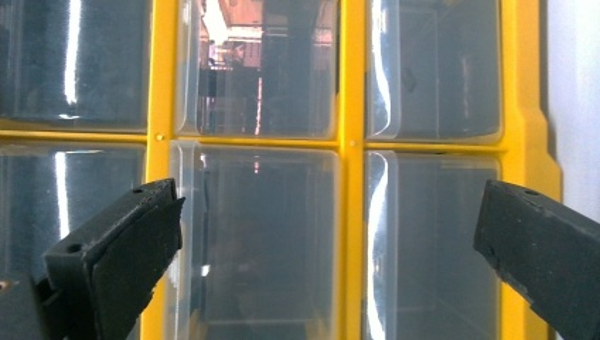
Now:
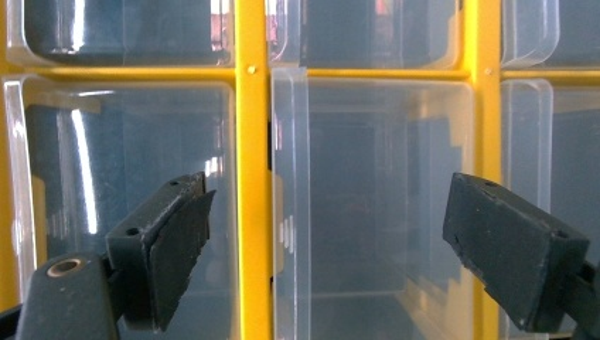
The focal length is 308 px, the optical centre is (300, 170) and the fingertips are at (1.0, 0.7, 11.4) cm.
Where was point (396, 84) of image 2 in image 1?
[279, 151]
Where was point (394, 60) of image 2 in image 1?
[280, 130]
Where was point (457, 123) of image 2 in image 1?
[329, 183]
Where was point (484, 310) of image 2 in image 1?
[347, 339]
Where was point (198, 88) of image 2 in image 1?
[118, 149]
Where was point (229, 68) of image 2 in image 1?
[143, 135]
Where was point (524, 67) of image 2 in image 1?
[384, 139]
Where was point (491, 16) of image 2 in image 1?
[356, 101]
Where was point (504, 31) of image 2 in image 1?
[367, 113]
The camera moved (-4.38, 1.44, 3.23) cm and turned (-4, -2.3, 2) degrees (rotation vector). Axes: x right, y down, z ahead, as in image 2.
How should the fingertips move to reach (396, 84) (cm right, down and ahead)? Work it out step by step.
Same point in image 1: (279, 151)
Lens distortion: small
With the camera's turn undone = (279, 151) rotated by (4, 2.3, -2) degrees = (290, 130)
Parallax in x = 290 - 396 = -106 px
Pixels from centre = 290 - 300 = -10 px
Depth = (focal length × move right - pixels from centre × move ahead) / parallax = (308 × (-4.38) - (-10) × 3.23) / (-106) = (-1349.04 - (-32.3)) / (-106) = -1316.74 / (-106) = 12.4 cm
Right of the camera = (x - centre x) × depth / focal length = (396 - 300) × 12.4 / 308 = 3.9 cm
Down from the camera = (y - centre y) × depth / focal length = (84 - 170) × 12.4 / 308 = -3.5 cm
Offset = (right, down, depth) - fingertips = (3.9, -3.5, 12.4) - (1.0, 0.7, 11.4) = (2.9, -4.2, 1.0) cm
Would the fingertips close on that exact spot? no
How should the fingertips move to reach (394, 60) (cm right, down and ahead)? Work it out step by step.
Same point in image 1: (280, 130)
Lens distortion: small
With the camera's turn undone = (280, 130) rotated by (4, 2.3, -2) degrees = (290, 109)
Parallax in x = 290 - 394 = -104 px
Pixels from centre = 290 - 300 = -10 px
Depth = (focal length × move right - pixels from centre × move ahead) / parallax = (308 × (-4.38) - (-10) × 3.23) / (-104) = (-1349.04 - (-32.3)) / (-104) = -1316.74 / (-104) = 12.7 cm
Right of the camera = (x - centre x) × depth / focal length = (394 - 300) × 12.7 / 308 = 3.9 cm
Down from the camera = (y - centre y) × depth / focal length = (60 - 170) × 12.7 / 308 = -4.5 cm
Offset = (right, down, depth) - fingertips = (3.9, -4.5, 12.7) - (1.0, 0.7, 11.4) = (2.9, -5.2, 1.3) cm
Would the fingertips close on that exact spot? no
